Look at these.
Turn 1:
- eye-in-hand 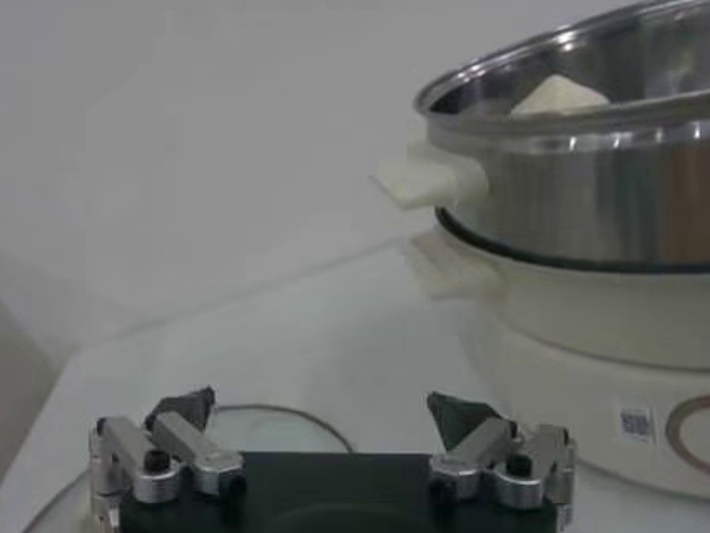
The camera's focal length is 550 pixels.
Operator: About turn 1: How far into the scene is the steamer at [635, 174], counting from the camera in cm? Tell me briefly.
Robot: Around 23.7 centimeters.
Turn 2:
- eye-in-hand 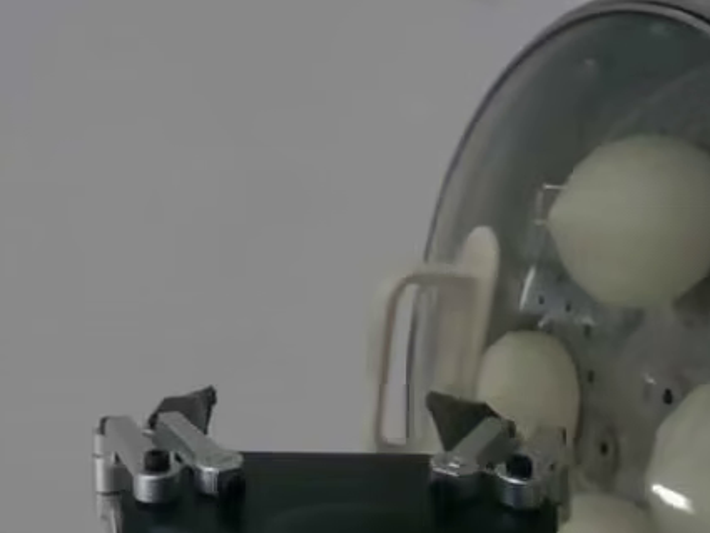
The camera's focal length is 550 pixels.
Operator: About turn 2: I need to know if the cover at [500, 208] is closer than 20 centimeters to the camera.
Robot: No
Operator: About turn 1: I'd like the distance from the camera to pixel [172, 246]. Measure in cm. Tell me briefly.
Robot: Roughly 63.4 centimeters.
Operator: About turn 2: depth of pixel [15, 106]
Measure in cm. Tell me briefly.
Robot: Roughly 52.0 centimeters from the viewpoint.
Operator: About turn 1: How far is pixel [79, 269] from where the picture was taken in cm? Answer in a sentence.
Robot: Pixel [79, 269] sits about 62.7 centimeters away.
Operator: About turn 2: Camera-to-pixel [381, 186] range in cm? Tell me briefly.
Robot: Close to 58.0 centimeters.
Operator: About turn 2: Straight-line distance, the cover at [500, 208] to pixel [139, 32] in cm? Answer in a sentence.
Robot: It's about 40.5 centimeters.
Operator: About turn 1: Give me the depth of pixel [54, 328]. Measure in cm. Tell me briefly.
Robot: Close to 64.7 centimeters.
